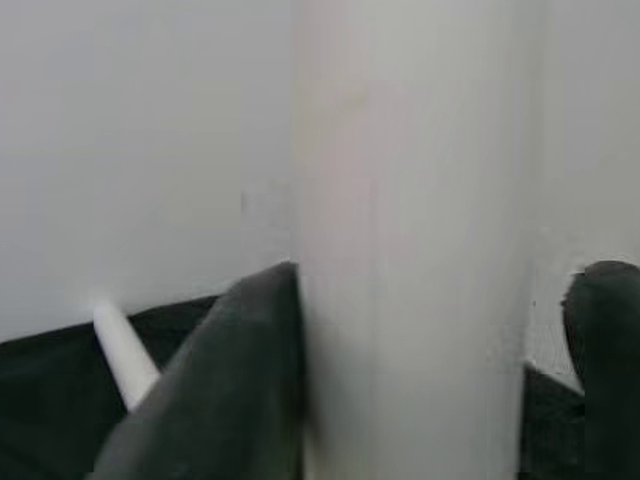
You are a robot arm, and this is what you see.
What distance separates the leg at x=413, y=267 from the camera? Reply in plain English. Maybe 7.5 cm.
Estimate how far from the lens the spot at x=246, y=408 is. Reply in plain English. Depth: 6.2 cm.
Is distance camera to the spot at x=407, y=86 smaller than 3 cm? No
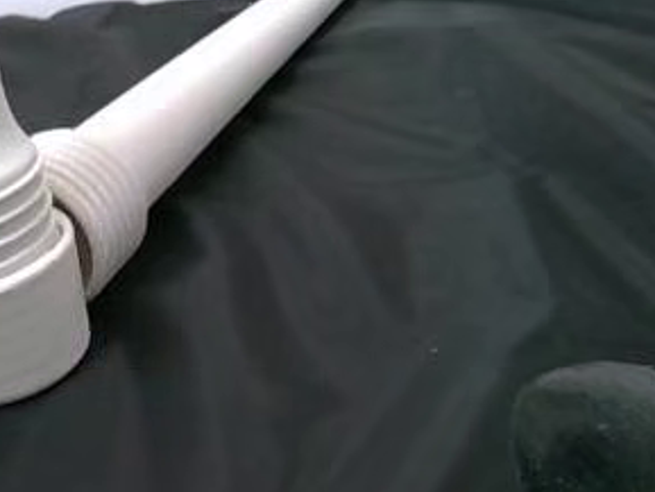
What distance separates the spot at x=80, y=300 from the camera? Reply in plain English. Maybe 24.5 cm.
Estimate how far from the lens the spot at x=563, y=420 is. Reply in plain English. Depth: 9.6 cm.
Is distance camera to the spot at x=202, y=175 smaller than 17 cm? No
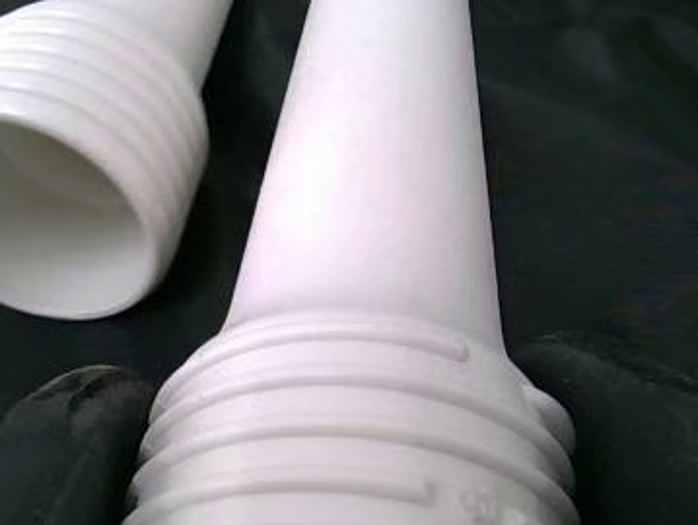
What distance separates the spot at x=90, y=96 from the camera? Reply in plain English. Maybe 11.0 cm.
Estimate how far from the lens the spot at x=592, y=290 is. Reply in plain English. Depth: 13.7 cm.
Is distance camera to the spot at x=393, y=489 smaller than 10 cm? Yes
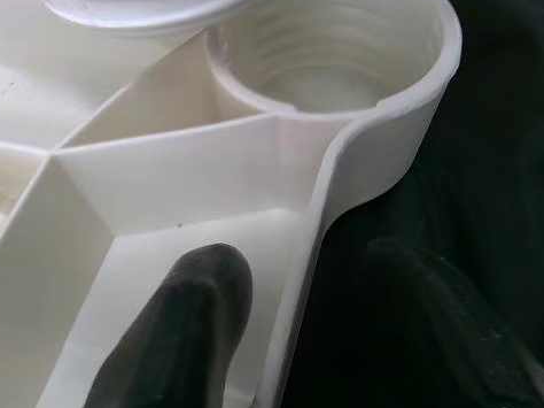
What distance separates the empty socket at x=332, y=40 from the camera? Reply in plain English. Maybe 15.1 cm.
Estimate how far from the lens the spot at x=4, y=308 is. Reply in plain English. Depth: 9.3 cm.
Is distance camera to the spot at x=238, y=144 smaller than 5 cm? No
